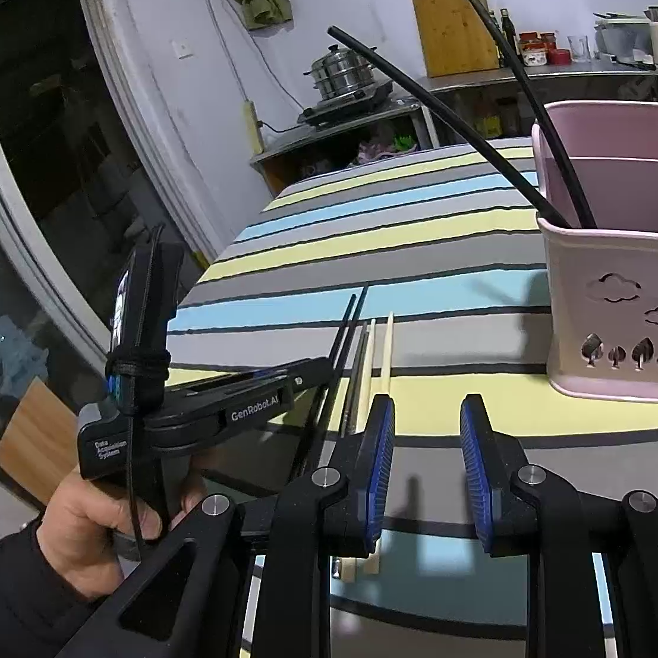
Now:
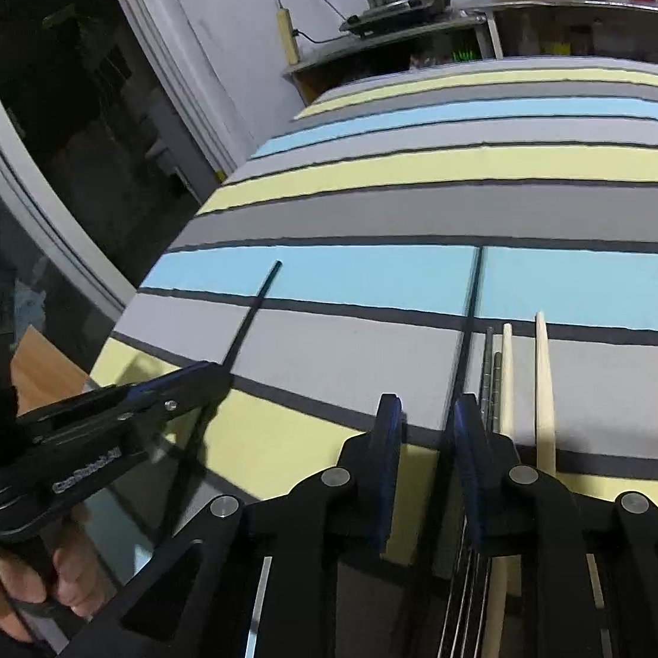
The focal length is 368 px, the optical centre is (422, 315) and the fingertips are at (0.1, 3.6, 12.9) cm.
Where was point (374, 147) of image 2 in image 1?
[318, 233]
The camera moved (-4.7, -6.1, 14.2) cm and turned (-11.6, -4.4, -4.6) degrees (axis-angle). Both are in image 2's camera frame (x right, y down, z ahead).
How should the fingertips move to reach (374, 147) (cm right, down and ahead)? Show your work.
Same point in image 1: (318, 233)
Lens distortion: too large to triangulate
Depth ~ 28.4 cm
Right of the camera ~ -4.1 cm
Down from the camera ~ -14.1 cm
From the fingertips = (right, down, depth) - fingertips = (-4.1, -14.1, 28.4) - (0.1, 3.6, 12.9) = (-4.2, -17.7, 15.5) cm
Between the fingers? no
